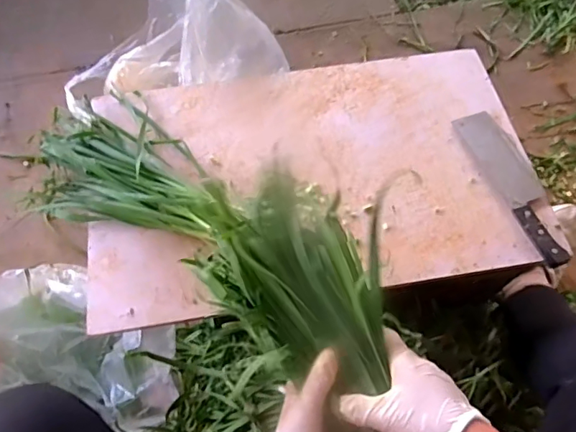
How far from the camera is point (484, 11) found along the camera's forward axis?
1437 millimetres

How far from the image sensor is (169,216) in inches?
27.59

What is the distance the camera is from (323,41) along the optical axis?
1.36 metres

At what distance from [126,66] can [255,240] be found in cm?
77.6

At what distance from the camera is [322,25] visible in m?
1.39

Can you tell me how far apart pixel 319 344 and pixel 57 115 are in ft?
2.15

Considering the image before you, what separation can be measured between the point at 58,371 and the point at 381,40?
3.682 feet

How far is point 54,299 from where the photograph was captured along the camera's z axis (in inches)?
32.03

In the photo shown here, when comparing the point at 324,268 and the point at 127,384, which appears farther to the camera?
the point at 127,384

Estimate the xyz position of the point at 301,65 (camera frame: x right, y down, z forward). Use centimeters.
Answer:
(3.5, -40.0, 132.0)

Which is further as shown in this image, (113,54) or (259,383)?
(113,54)

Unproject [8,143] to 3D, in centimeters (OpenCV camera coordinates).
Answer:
(-66.6, -17.2, 118.4)

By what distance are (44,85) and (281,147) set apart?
2.717ft

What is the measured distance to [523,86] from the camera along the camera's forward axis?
1308 mm

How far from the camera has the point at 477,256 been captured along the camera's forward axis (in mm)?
705

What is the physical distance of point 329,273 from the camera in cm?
48.5

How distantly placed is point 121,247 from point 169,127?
218 mm

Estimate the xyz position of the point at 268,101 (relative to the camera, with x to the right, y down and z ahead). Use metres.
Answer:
(-0.032, -0.192, 0.832)

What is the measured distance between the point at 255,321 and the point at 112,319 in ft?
0.85

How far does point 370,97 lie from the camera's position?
845 millimetres

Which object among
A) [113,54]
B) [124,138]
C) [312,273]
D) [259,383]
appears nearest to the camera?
[312,273]

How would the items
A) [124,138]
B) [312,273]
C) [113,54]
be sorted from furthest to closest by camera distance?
1. [113,54]
2. [124,138]
3. [312,273]

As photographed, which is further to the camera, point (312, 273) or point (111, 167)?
point (111, 167)
